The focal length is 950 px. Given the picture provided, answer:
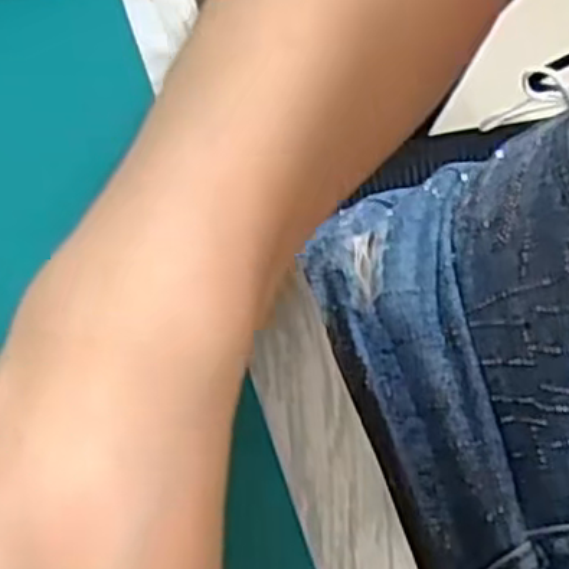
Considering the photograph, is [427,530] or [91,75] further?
[427,530]

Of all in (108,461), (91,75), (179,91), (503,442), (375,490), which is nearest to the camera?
(108,461)

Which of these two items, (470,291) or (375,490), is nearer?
(375,490)

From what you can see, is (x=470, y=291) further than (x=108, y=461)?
Yes

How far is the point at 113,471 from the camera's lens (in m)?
0.151

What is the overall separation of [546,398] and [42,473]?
24.0 centimetres

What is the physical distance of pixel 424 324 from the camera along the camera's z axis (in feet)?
1.272

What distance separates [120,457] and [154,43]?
0.173 m

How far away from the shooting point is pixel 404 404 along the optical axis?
0.396m

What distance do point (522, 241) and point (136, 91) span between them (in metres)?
0.162

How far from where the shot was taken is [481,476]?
1.156ft

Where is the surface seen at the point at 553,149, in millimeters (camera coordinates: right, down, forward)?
(107, -55, 395)

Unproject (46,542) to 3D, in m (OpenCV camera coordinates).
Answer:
(-0.037, 0.040, 0.146)

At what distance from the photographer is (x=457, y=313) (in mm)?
387

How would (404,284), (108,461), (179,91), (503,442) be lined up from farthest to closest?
1. (404,284)
2. (503,442)
3. (179,91)
4. (108,461)

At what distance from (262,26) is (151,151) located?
0.038m

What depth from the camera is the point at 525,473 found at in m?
0.360

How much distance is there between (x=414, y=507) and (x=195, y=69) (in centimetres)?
23.2

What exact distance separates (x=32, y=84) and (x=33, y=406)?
0.174m

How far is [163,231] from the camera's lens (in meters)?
0.170

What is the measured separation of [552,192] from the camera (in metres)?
0.379

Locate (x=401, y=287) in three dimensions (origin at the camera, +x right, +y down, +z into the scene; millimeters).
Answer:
(48, 1, 403)

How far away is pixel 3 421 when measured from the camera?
15.8 cm
